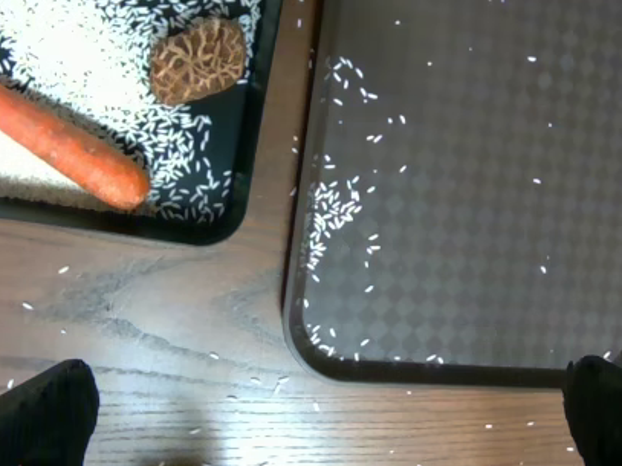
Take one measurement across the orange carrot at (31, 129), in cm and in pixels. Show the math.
Real size ≈ 2.2 cm
Edge pixels: (22, 144), (45, 111)
Apparent size = sqrt((45 - 22)^2 + (144 - 111)^2) = 40 px
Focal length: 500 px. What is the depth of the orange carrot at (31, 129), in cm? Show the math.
Depth = focal length * real size / apparent size = 500 * 2.2 / 40 = 27.5 cm
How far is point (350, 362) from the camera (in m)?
0.343
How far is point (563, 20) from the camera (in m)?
0.372
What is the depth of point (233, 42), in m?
0.294
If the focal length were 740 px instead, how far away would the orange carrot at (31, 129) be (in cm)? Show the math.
Depth = focal length * real size / apparent size = 740 * 2.2 / 40 = 40.7 cm
